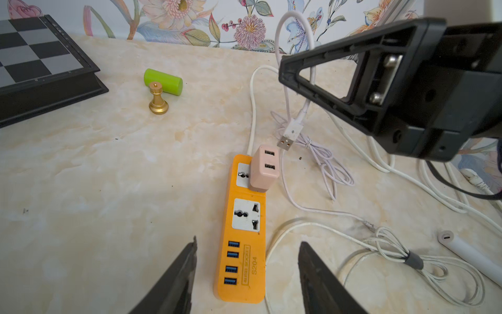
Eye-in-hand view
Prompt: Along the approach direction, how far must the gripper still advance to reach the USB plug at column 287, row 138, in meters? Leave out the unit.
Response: 0.079

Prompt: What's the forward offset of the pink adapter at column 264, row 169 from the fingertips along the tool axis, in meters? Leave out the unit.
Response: 0.106

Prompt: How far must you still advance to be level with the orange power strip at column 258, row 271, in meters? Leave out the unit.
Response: 0.048

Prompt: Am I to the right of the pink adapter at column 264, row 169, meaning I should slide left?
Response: No.

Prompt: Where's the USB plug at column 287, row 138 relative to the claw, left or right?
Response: right

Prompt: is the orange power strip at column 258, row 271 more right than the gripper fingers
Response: Yes.

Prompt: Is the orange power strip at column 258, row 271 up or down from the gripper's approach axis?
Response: down

